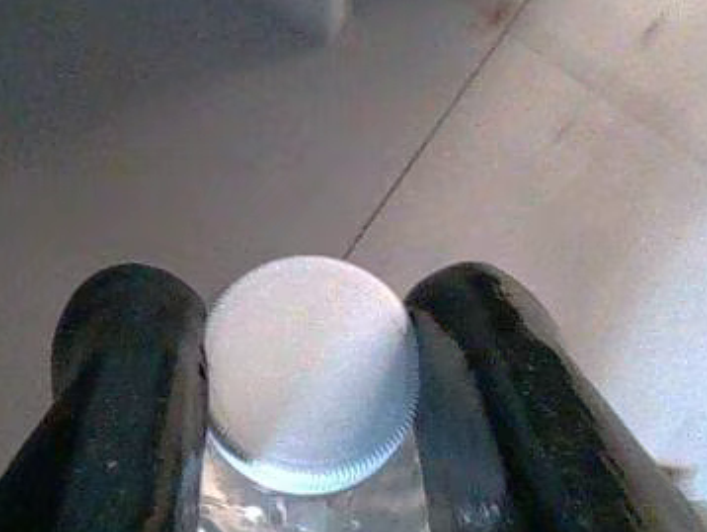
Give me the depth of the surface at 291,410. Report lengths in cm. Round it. It's about 9 cm away.
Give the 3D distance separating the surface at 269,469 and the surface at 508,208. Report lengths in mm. About 587 mm.
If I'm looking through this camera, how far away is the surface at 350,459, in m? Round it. I'd say 0.10 m.
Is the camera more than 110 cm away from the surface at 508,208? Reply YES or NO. NO
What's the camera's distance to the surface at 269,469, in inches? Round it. Somewhere near 4 in.
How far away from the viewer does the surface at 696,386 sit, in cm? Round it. Roughly 66 cm from the viewpoint.
